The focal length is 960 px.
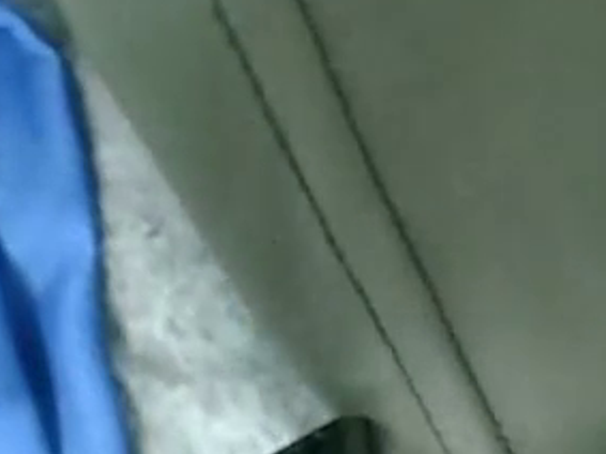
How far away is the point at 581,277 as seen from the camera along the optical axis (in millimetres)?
107

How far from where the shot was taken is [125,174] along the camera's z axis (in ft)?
0.36

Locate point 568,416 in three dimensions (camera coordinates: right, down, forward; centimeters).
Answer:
(3.2, 2.3, 11.3)

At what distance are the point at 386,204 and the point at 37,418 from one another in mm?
46

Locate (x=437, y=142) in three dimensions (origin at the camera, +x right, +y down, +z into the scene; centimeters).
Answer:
(1.4, -0.9, 10.3)

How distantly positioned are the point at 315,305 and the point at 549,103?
0.03m

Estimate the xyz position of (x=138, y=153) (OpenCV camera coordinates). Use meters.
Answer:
(-0.018, -0.008, 0.108)

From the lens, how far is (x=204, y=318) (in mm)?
117

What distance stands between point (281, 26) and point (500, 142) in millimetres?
26

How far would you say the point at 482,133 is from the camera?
0.10 m

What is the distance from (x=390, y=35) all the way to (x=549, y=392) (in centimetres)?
4.6

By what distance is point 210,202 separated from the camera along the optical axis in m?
0.11

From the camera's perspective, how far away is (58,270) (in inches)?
4.36

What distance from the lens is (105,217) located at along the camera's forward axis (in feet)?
0.37

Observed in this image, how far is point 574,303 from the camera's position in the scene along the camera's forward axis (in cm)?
10.8

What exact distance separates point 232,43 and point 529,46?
3.0 centimetres

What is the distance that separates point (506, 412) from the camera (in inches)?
4.47
